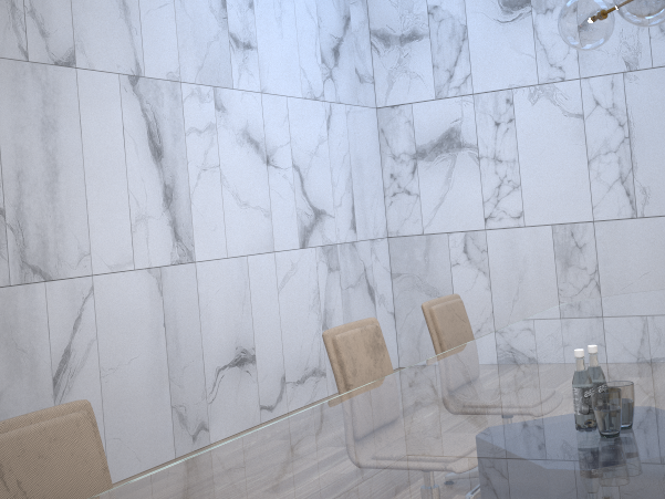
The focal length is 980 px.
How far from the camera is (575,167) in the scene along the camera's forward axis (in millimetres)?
8474

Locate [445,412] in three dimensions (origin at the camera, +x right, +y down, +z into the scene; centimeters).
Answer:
(34, 49, 301)

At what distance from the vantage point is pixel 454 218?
9073 mm

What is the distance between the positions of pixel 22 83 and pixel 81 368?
1674mm

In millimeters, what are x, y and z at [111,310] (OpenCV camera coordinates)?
(-1344, 366, 6072)

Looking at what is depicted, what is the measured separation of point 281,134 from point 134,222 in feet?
6.38

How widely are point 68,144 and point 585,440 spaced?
163 inches

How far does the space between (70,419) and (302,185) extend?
17.8 feet

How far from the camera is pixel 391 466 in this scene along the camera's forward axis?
243 centimetres

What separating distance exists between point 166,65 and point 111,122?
0.72 m

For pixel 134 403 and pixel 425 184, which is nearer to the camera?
pixel 134 403

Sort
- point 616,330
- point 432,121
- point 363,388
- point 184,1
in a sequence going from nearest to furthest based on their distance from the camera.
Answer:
1. point 363,388
2. point 616,330
3. point 184,1
4. point 432,121

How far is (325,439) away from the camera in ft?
9.15

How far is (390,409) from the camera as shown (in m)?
3.13

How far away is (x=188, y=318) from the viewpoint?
6.72 m

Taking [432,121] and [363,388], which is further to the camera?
[432,121]

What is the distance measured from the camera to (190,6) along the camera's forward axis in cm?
693

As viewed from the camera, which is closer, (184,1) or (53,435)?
(53,435)

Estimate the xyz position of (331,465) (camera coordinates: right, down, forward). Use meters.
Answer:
(0.00, 0.54, 2.50)

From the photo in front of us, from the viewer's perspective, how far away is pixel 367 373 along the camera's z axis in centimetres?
426

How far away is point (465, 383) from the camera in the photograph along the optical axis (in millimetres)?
3472

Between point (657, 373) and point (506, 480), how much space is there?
132 centimetres

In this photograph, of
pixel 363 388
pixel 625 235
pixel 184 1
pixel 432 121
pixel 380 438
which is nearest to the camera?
pixel 380 438
